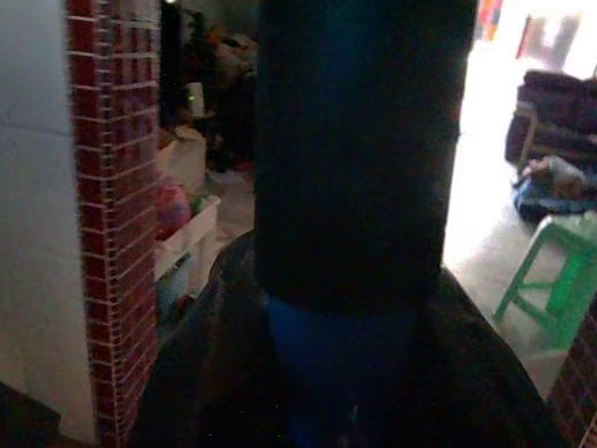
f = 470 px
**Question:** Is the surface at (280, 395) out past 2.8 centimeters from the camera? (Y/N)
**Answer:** Y

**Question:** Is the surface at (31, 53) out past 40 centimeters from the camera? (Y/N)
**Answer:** Y

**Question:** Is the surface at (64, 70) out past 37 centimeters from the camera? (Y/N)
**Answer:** Y

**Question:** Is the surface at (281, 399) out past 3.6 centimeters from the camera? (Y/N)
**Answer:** Y

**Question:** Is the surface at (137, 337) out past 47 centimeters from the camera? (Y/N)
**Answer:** Y

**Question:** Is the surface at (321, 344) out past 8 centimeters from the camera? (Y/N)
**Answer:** N

